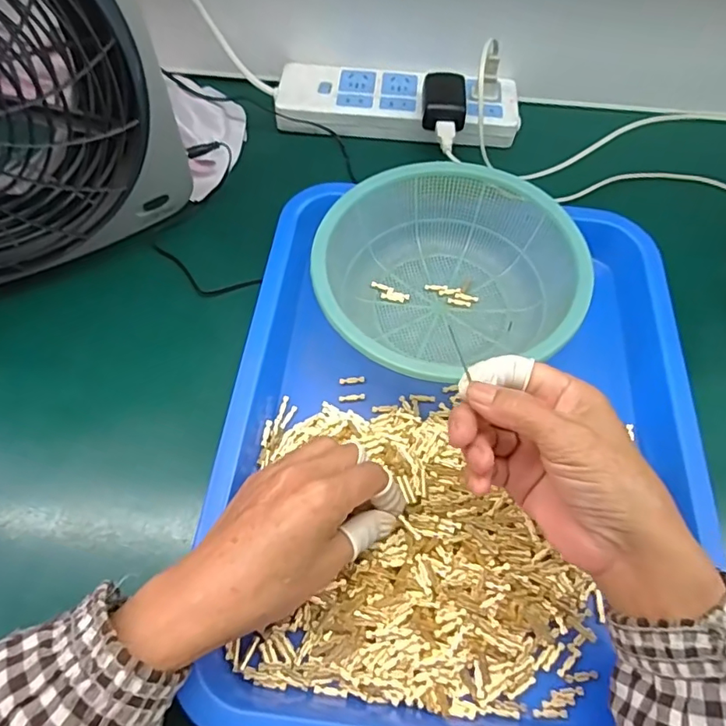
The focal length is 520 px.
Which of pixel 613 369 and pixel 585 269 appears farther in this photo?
pixel 613 369

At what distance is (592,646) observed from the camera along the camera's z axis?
0.980ft

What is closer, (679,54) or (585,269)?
(585,269)

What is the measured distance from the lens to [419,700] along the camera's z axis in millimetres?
283

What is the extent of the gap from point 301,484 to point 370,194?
9.29 inches

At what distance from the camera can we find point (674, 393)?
1.159 ft

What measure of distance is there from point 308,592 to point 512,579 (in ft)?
0.406

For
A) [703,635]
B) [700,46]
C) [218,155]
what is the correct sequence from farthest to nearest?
[700,46]
[218,155]
[703,635]

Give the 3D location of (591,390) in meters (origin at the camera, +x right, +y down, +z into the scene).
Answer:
(0.113, 0.014, 0.258)

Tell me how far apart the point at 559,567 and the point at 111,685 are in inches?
9.47

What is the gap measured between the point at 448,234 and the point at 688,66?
0.555 meters

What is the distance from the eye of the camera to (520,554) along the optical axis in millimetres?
310

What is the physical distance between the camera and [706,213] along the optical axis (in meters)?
0.475

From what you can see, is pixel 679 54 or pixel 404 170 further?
pixel 679 54

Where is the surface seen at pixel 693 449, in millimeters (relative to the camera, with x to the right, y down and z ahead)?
(211, 55, 333)

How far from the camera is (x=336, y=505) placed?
10.16 inches

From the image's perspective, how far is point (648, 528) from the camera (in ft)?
0.739

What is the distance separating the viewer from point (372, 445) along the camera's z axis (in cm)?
34.8

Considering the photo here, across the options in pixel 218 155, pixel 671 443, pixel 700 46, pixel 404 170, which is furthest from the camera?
pixel 700 46

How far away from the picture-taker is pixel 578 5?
2.486 feet

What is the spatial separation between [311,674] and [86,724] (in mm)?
116

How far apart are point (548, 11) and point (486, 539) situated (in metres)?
0.804

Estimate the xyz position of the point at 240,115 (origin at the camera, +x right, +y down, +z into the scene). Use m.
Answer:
(-0.123, -0.248, 0.523)
